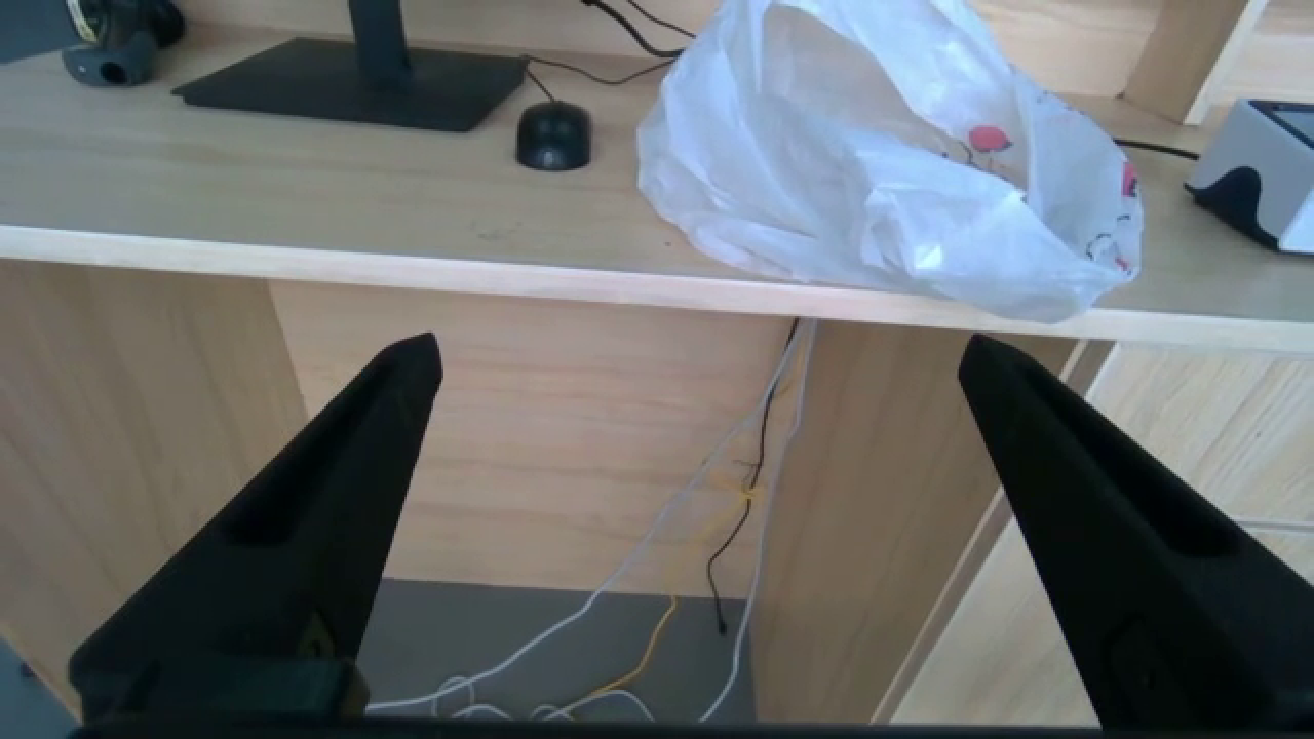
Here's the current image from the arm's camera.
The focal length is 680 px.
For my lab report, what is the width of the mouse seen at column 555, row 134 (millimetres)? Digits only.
48
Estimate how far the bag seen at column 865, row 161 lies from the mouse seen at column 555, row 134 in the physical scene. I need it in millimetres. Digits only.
255
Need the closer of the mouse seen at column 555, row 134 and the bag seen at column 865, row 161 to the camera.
bag
